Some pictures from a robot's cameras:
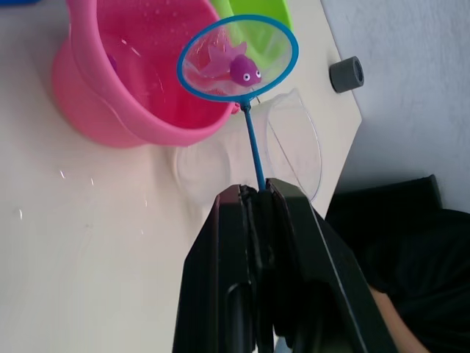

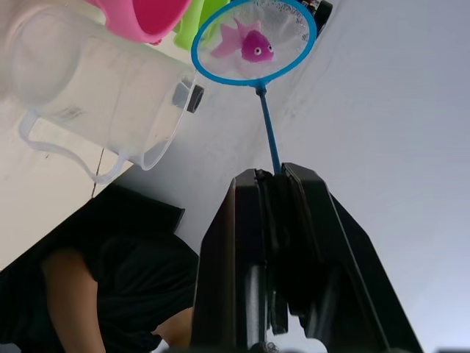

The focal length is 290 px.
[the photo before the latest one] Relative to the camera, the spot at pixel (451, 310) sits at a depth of 77.4 centimetres.
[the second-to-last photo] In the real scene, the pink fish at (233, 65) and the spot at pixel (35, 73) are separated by 13.2 centimetres, point to point.
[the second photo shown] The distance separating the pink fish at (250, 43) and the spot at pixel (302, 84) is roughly 56.7 centimetres.
